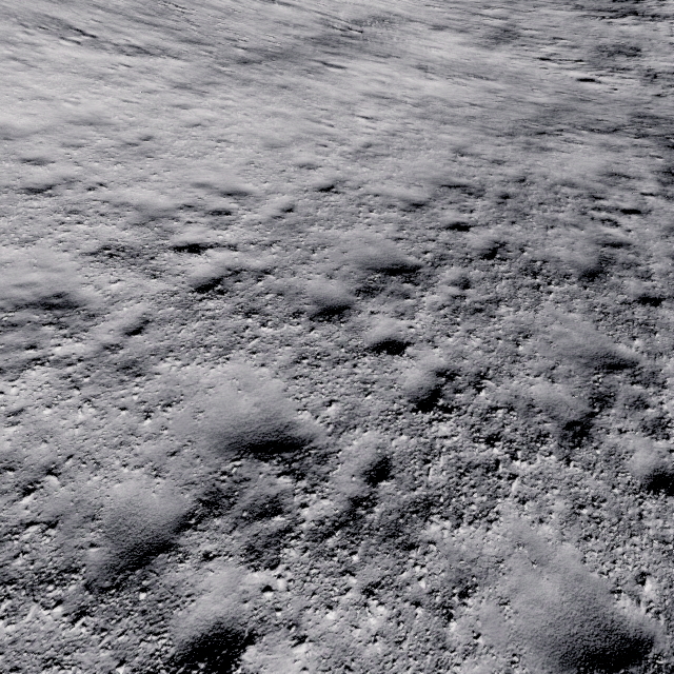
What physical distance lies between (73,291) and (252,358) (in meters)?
3.12

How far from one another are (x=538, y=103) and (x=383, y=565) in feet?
58.2

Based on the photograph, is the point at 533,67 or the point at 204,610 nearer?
the point at 204,610

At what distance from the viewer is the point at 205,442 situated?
4.22 metres

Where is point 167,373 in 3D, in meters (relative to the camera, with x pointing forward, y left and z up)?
(4.75, 2.38, -0.51)

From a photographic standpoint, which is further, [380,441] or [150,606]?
[380,441]

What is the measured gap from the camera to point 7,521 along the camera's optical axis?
11.5 feet

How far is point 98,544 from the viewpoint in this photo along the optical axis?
3.47 metres

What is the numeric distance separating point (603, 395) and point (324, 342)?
4.51m

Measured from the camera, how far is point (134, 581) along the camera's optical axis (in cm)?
333

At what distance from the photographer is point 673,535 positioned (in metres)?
4.18

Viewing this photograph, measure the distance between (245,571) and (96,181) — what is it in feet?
25.5

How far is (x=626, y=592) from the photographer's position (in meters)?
3.75

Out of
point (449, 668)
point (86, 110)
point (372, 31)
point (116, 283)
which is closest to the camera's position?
point (449, 668)

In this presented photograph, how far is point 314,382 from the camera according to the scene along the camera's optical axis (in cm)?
492

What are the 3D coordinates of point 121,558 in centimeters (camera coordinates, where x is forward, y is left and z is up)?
(343, 219, -225)

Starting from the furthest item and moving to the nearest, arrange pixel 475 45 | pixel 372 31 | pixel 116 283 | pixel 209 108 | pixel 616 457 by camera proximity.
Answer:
pixel 475 45 → pixel 372 31 → pixel 209 108 → pixel 116 283 → pixel 616 457

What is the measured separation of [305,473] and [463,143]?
11.2 meters

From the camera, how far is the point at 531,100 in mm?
14070

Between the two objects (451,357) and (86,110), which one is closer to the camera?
(451,357)

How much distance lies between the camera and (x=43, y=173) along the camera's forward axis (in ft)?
22.5

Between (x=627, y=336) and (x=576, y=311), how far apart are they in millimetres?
927

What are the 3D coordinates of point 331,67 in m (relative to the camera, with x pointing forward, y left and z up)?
(13.01, 0.22, 10.39)
